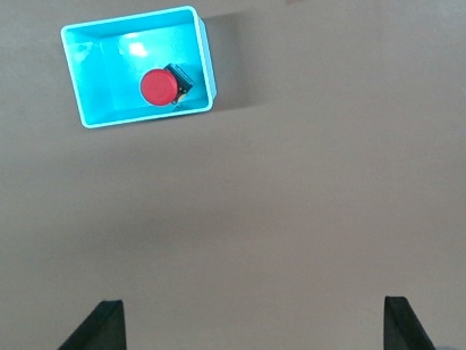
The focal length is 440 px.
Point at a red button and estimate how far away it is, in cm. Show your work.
Position in the image: (159, 85)
Edge pixels: (141, 87), (177, 87)
Span in pixels = 177 - 141 = 36 px
Physical span ≈ 3.8 cm
Distance from the camera = focal length · physical span / span in pixels = 440 · 3.8 / 36 = 46.4 cm
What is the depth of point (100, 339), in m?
0.130
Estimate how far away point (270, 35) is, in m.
0.519
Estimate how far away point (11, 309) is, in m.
0.602
